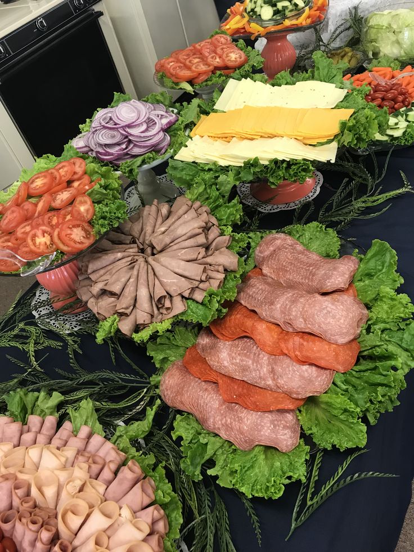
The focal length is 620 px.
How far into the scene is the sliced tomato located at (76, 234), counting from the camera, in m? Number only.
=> 1.12
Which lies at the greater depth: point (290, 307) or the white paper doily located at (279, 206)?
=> white paper doily located at (279, 206)
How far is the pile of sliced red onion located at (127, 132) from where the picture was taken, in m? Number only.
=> 1.42
